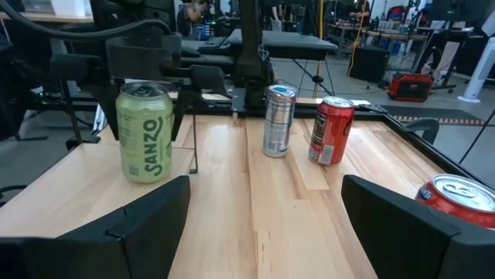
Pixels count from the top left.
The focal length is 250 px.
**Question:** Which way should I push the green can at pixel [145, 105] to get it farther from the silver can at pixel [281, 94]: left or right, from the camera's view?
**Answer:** Left

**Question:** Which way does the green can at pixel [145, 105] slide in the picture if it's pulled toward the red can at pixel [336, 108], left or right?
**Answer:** Right

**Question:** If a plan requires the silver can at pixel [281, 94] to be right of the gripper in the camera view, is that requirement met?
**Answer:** Yes

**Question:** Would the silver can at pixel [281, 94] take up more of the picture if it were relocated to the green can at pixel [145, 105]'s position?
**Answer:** Yes

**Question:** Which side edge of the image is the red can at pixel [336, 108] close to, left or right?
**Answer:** Right

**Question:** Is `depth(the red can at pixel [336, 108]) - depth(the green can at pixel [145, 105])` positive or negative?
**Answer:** Positive

